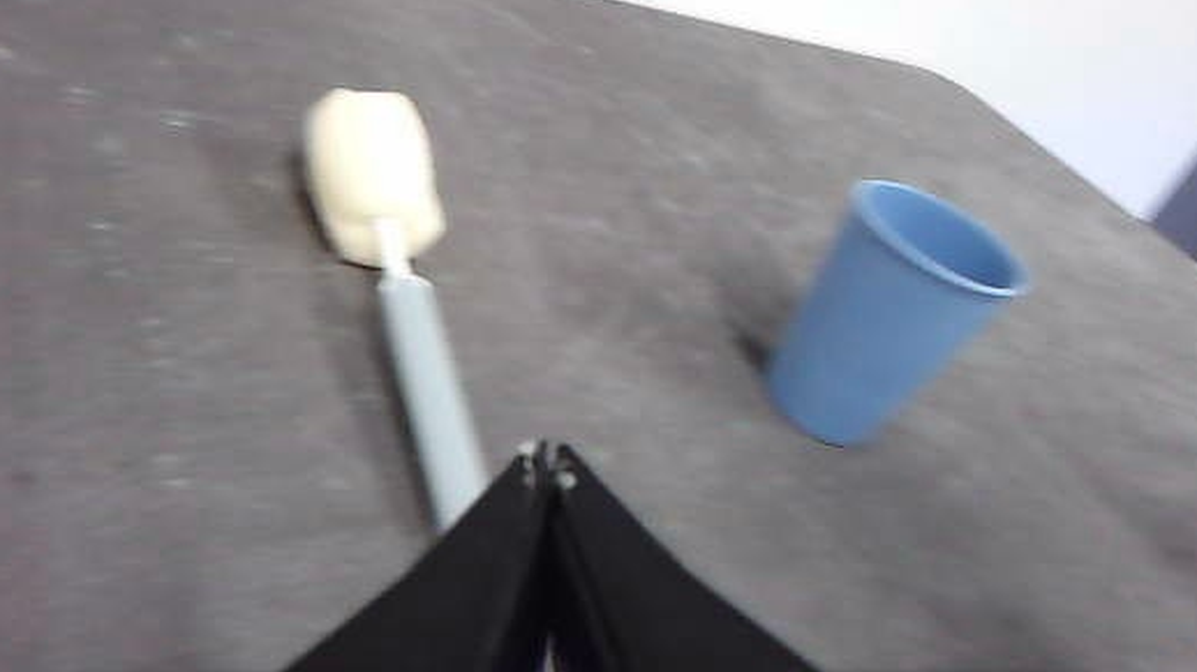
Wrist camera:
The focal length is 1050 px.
Operator: Would the cup @ 893,310 go between two walls 0.13 m apart?
Robot: yes
Operator: length the cup @ 893,310 please
(in m)
Robot: The longest side of the cup @ 893,310 is approximately 0.127 m.
Operator: What's the distance to the brush @ 396,294 from the camera position? (in m)
Robot: The camera sees the brush @ 396,294 at a depth of 0.418 m.
